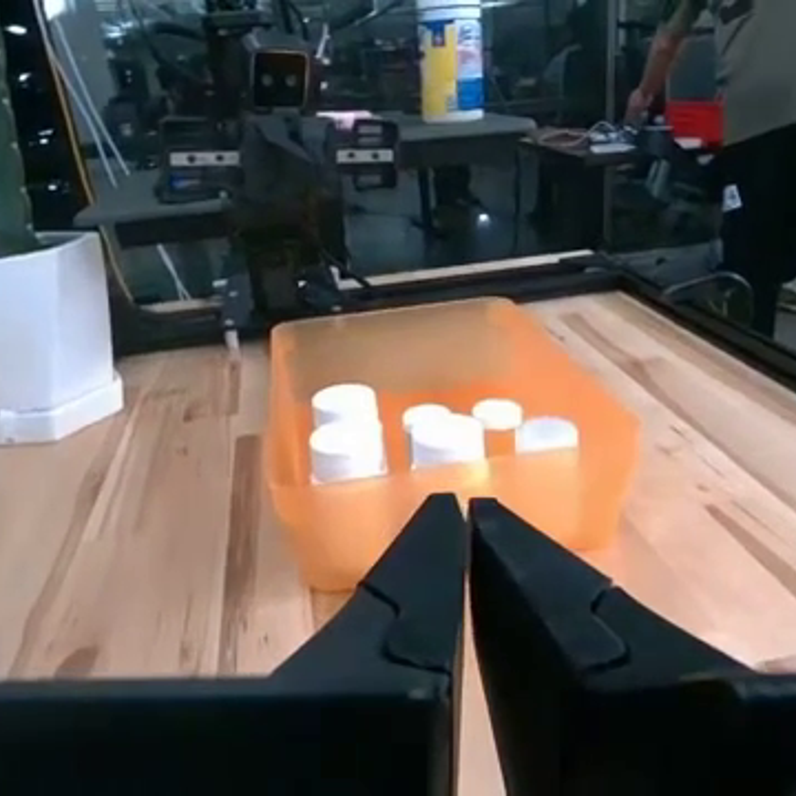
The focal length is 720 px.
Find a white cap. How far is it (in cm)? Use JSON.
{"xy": [343, 401], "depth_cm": 37.5}
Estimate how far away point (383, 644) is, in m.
0.063
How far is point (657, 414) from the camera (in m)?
0.508
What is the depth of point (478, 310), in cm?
56.8
